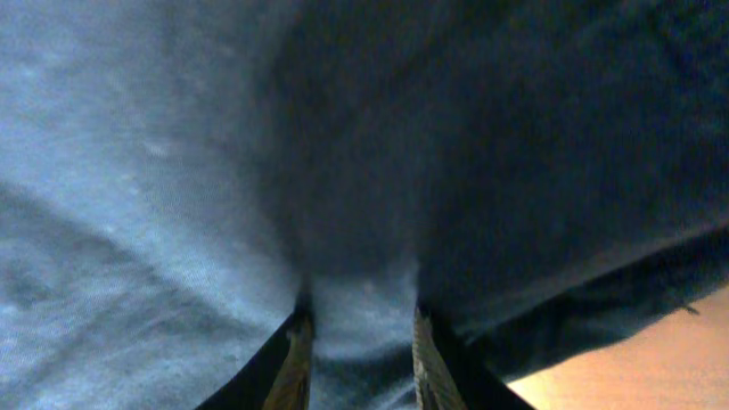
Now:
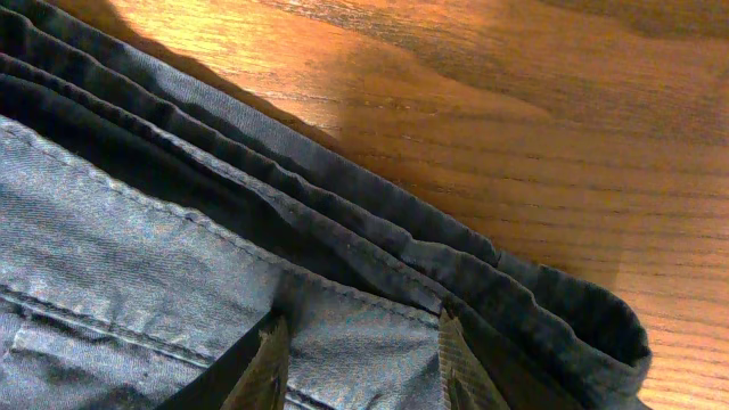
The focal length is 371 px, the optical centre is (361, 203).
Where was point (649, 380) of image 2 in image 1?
out of view
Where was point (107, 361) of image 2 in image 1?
out of view
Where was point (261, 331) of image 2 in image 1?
on the gripper
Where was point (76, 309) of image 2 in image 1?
out of view
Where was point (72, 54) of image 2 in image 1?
out of view
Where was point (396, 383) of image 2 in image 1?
out of view
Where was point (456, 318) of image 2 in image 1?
on the gripper
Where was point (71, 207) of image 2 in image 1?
out of view
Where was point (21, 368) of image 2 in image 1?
out of view
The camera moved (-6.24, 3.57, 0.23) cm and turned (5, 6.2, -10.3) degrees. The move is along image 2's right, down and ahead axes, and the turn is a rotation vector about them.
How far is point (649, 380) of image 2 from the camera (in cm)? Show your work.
Match in image 1: out of view, so can't triangulate
Depth by eye ≈ 10.1 cm
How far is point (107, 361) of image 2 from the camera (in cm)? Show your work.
Match in image 1: out of view, so can't triangulate
Depth by eye ≈ 10.9 cm
